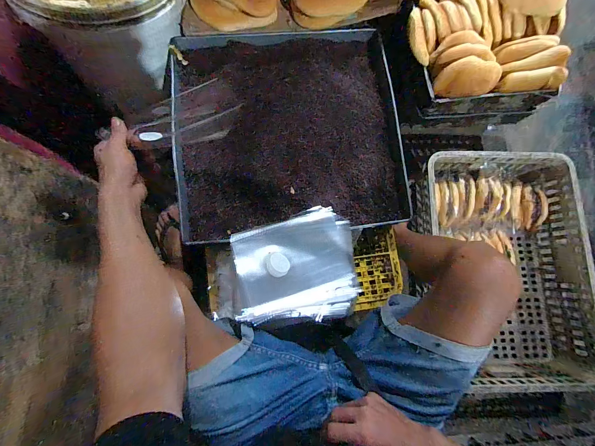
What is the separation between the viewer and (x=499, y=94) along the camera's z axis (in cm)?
69.0

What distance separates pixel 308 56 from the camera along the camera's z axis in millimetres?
583

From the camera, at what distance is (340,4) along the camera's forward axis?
22.47 inches

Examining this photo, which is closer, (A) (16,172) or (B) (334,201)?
(A) (16,172)

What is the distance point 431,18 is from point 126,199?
2.602 feet

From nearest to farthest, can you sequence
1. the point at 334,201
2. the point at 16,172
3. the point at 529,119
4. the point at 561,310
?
the point at 16,172
the point at 334,201
the point at 561,310
the point at 529,119

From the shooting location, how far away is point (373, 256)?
0.590m

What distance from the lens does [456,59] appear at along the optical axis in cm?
63.9

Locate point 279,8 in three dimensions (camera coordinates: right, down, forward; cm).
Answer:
(-3.9, -45.6, 56.8)

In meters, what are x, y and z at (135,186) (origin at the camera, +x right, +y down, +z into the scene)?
(-0.222, -0.050, 0.365)

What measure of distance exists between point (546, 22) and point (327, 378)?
0.977 metres

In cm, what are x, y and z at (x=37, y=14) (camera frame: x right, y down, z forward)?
(-43.4, -34.8, 44.6)

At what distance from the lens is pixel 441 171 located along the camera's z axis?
73.6cm

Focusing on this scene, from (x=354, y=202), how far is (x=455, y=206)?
0.378 meters

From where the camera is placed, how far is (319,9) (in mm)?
575

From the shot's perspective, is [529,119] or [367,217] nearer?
[367,217]

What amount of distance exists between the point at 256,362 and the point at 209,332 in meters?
0.091

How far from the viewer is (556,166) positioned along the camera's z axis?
0.735 metres

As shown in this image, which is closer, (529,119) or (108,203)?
(108,203)

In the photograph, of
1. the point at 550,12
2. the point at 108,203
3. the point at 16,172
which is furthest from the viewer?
the point at 550,12

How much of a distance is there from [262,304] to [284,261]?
0.281 feet

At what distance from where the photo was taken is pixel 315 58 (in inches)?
23.06

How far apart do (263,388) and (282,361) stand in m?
0.055
